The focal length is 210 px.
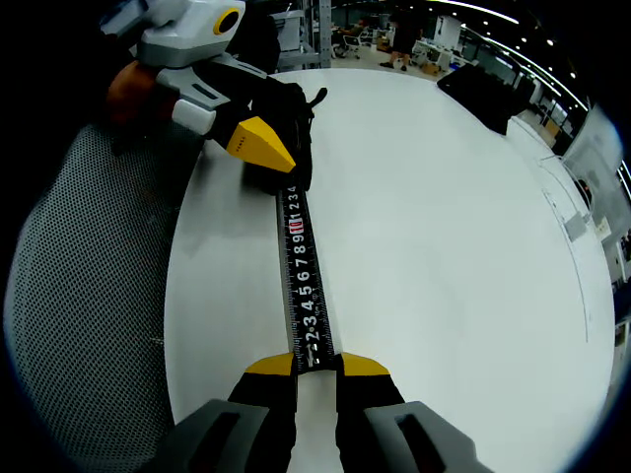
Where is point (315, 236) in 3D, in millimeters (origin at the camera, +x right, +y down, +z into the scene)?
(-1, -10, 164)

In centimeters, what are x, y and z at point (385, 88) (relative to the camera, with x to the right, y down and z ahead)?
(13.2, -31.6, 30.2)

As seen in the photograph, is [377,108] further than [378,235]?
Yes

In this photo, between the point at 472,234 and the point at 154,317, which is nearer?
the point at 154,317

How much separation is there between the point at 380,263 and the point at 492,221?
0.504ft

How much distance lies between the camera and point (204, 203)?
0.602 feet

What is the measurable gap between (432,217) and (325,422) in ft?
0.621

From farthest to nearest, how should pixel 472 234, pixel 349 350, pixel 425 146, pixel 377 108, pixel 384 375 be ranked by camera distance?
pixel 377 108
pixel 425 146
pixel 472 234
pixel 349 350
pixel 384 375

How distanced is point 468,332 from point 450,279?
0.049m

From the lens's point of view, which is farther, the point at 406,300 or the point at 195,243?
the point at 195,243

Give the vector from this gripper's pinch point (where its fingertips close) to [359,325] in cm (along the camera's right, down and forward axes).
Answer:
(2.5, -0.9, 1.0)

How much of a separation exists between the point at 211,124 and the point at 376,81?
15.43 inches

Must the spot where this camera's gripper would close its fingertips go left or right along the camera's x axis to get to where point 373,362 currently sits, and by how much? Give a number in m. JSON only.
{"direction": "right", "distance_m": 0.023}

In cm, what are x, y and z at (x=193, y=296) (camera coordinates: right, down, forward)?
(-9.9, 3.7, 14.4)

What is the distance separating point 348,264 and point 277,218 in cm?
6.8

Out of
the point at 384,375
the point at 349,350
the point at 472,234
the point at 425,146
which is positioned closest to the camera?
the point at 384,375

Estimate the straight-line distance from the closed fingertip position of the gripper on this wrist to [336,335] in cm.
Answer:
1.2

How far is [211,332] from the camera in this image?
5.22 inches

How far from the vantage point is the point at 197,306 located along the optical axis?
0.141 metres

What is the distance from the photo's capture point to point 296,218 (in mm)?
155

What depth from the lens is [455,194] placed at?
18.3 cm

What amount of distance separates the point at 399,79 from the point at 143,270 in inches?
23.11

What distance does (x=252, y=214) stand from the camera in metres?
0.175

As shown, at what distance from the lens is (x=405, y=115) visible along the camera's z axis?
251 mm

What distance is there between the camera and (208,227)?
171 millimetres

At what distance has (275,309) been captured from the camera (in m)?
0.141

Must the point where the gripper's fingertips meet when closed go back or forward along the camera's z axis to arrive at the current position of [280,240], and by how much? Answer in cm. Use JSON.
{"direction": "forward", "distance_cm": 2.7}
